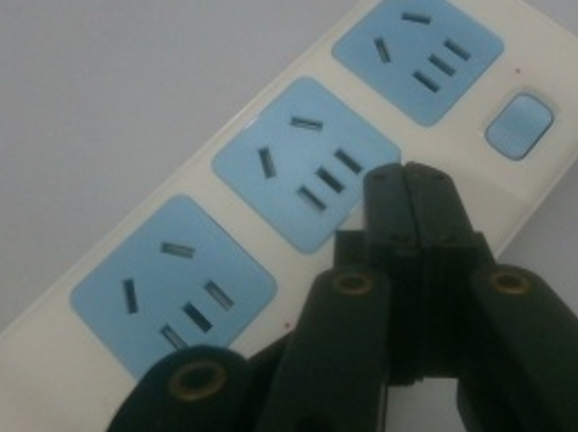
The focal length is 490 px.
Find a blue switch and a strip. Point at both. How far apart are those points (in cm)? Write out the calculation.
Blue switch: at (518, 126), depth ≈ 12.1 cm
Strip: at (222, 240), depth ≈ 11.0 cm
Offset across the image ≈ 7.6 cm
Depth offset = 12.1 - 11.0 = 1.1 cm
Distance = sqrt(offset across the image^2 + depth offset^2) = sqrt(7.6^2 + 1.1^2) = 7.7 cm
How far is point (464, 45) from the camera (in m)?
0.128
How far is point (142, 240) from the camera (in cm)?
11.0
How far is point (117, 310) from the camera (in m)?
0.105
